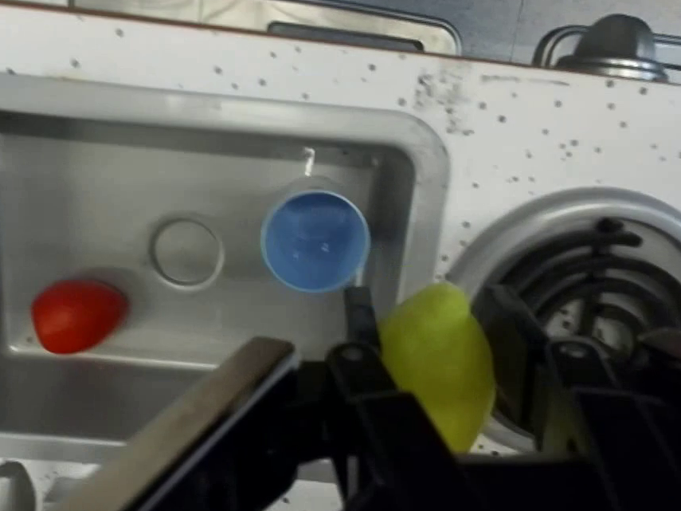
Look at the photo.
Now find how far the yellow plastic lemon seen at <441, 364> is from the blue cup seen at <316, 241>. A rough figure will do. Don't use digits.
thirteen centimetres
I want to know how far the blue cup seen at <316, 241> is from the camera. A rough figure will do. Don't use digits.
twenty-seven centimetres
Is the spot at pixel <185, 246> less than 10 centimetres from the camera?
no
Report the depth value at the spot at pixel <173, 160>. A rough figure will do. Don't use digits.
thirty-one centimetres
